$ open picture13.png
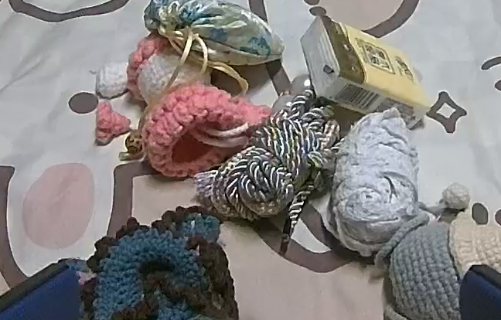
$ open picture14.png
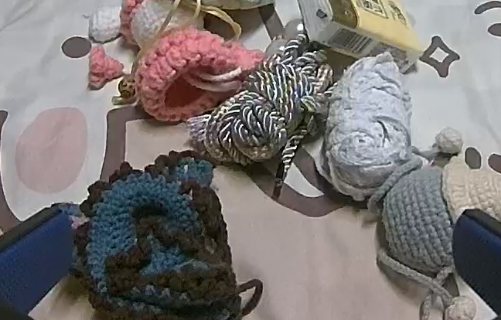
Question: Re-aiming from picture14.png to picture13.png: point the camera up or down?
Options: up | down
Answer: up

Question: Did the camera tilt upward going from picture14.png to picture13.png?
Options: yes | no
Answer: yes

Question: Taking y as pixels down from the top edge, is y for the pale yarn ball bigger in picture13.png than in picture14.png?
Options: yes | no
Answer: yes

